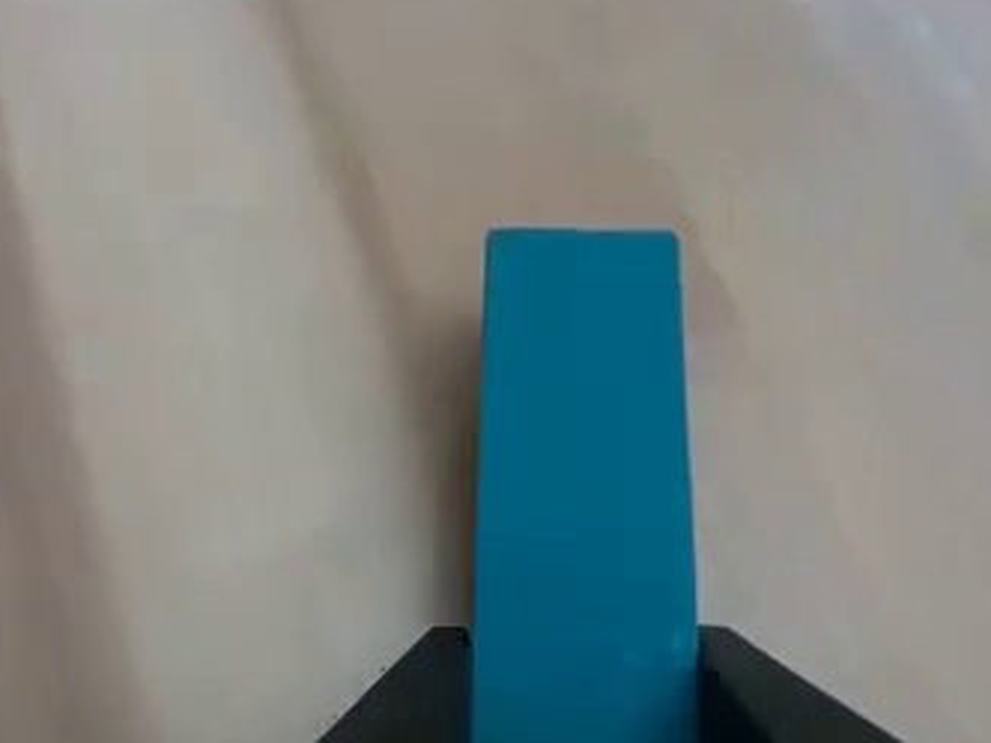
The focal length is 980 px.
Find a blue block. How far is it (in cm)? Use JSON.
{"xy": [583, 502], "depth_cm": 10.4}
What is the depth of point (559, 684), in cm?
9.7
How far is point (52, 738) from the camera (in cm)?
10.2
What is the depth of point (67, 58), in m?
0.137
